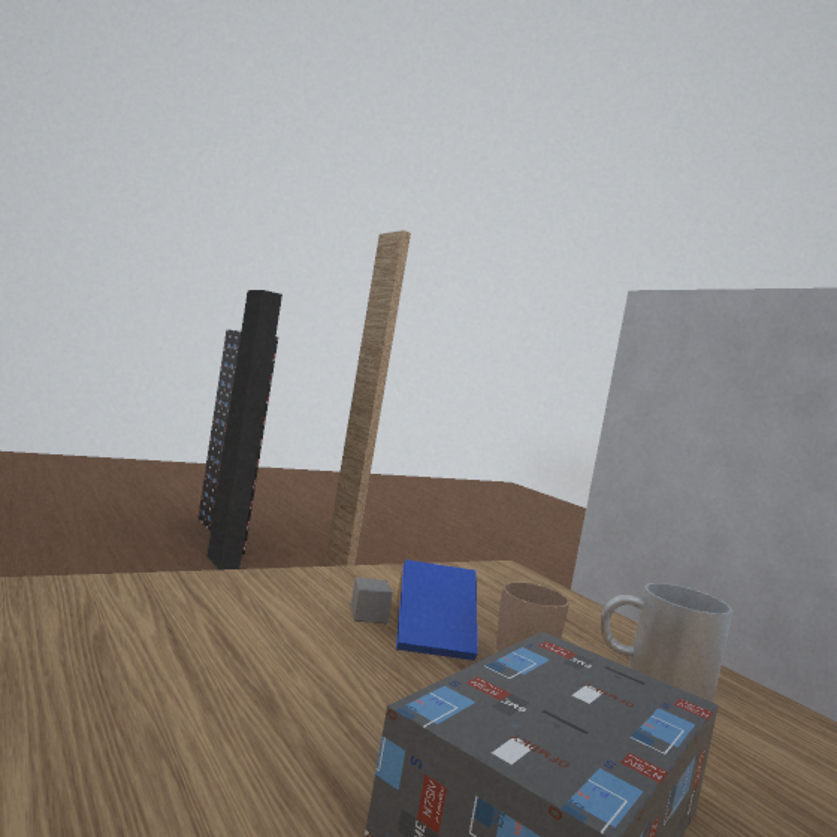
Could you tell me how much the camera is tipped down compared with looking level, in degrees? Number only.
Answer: 4
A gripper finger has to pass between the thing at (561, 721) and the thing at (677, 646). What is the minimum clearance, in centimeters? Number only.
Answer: 16.4
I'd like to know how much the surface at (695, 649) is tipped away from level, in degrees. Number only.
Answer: 90
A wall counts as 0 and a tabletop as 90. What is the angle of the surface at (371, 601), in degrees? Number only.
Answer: 0
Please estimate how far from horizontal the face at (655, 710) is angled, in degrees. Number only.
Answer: 0
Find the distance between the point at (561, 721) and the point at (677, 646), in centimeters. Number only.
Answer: 28.4
